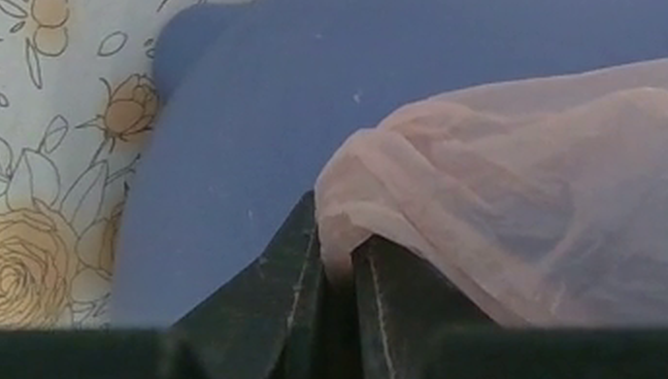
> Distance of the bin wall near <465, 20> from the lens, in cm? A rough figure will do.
18 cm
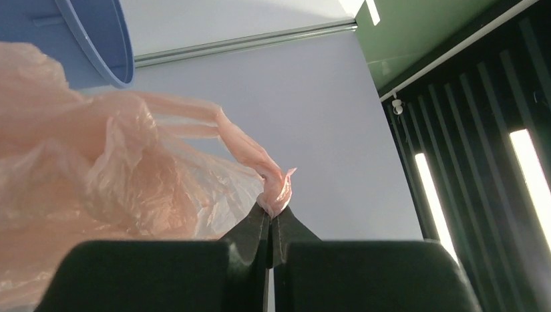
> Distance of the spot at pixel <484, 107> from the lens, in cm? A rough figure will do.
196 cm
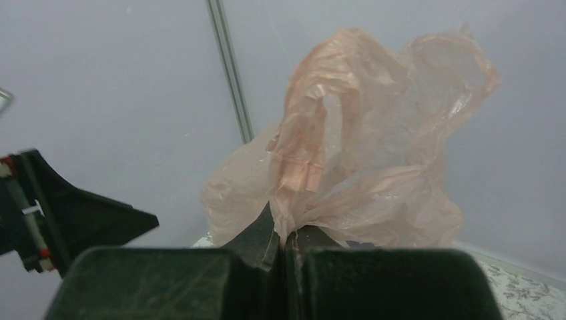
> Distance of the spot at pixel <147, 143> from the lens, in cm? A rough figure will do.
68 cm
